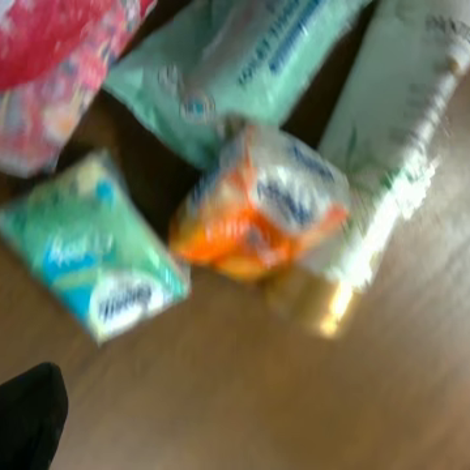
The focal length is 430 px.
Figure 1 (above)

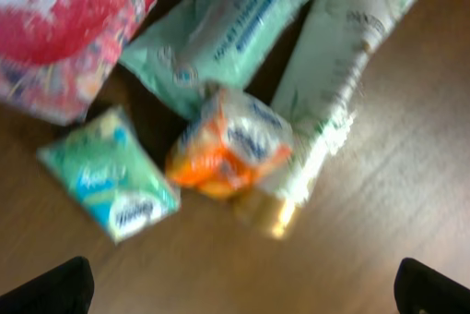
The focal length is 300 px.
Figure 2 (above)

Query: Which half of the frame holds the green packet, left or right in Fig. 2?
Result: left
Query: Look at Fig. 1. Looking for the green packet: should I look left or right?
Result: left
